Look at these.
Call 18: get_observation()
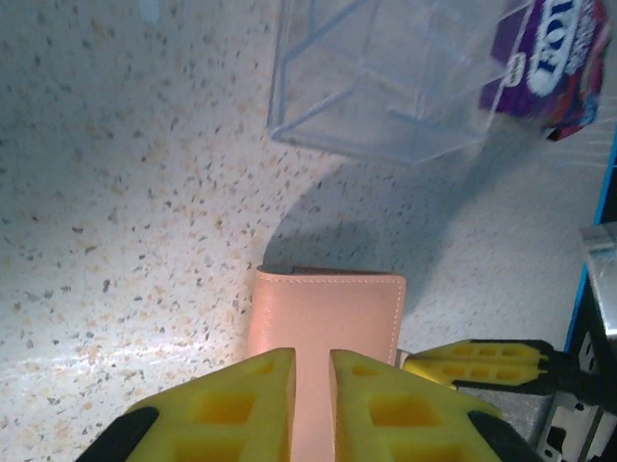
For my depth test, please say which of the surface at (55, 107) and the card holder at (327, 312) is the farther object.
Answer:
card holder at (327, 312)
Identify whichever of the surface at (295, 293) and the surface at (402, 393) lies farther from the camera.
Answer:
surface at (295, 293)
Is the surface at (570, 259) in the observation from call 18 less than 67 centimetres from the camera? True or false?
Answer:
true
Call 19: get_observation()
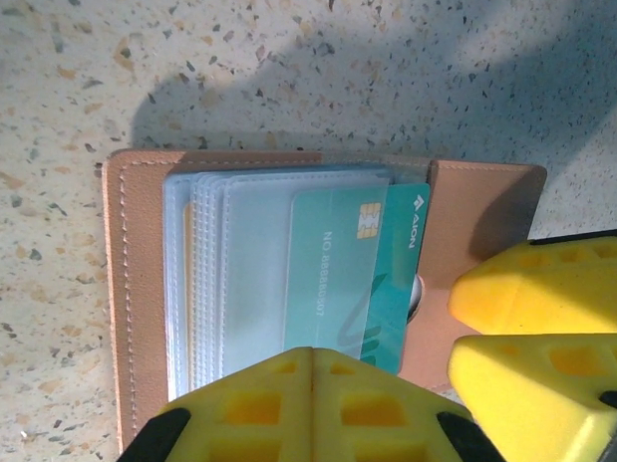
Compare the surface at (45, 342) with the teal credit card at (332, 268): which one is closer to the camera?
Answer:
surface at (45, 342)
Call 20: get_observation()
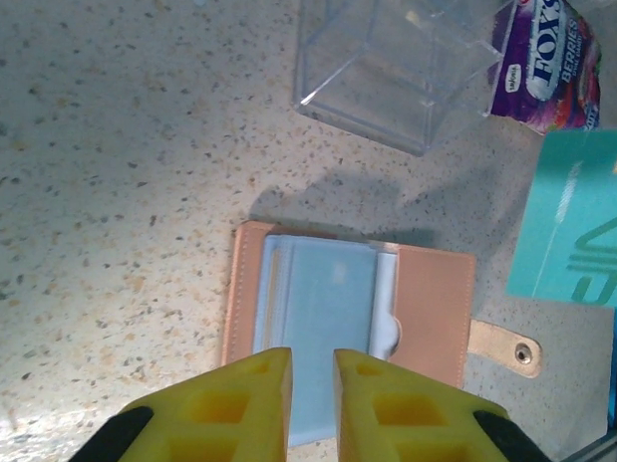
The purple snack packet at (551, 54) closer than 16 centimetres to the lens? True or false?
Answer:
false
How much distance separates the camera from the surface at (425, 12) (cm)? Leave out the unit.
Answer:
25.3
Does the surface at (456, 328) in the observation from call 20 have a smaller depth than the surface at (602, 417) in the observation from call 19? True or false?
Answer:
false
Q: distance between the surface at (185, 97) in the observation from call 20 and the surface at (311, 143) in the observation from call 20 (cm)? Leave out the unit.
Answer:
6.6
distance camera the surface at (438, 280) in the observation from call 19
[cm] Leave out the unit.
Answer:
14.8
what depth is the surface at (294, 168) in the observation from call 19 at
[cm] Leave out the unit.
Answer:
10.3
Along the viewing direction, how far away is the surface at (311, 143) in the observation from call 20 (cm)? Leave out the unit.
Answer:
19.7
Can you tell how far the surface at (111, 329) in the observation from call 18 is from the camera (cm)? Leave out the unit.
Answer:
13.8
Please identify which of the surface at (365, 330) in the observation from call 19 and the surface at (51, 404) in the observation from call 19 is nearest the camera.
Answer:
surface at (51, 404) in the observation from call 19
